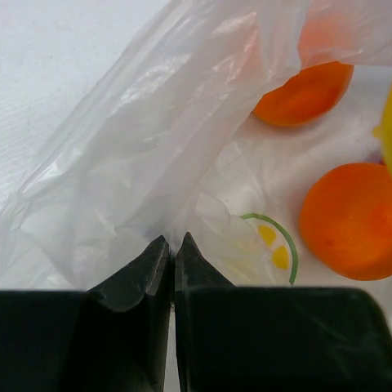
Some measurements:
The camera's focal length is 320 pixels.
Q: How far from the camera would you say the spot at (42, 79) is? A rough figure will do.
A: Around 215 mm
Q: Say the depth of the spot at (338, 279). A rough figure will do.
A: Around 236 mm
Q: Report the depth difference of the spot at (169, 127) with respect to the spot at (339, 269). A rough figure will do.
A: Around 34 mm
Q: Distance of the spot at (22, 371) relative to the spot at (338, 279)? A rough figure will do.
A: Around 245 mm
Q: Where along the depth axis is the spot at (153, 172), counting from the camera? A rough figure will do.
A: Around 221 mm
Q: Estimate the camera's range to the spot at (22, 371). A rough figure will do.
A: Around 29 mm
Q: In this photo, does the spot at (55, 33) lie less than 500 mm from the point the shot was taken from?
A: Yes
